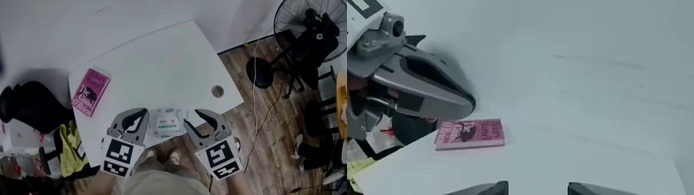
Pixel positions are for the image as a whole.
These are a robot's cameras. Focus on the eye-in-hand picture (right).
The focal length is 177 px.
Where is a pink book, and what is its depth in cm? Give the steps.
Location: (470, 134)
Endpoints: (436, 136), (503, 132)
Size in pixels = √((503 - 436)² + (136 - 132)²) = 67 px
True size ≈ 26.0 cm
Depth = focal length × true size / size in pixels = 177 × 26.0 / 67 = 68.7 cm
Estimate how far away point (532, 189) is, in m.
0.469
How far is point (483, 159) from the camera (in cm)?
57.4
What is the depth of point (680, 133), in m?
0.559
